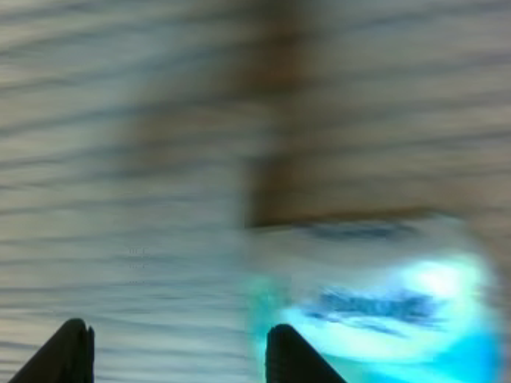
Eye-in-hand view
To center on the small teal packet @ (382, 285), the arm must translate right.
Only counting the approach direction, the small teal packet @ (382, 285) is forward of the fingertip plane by 3 centimeters.
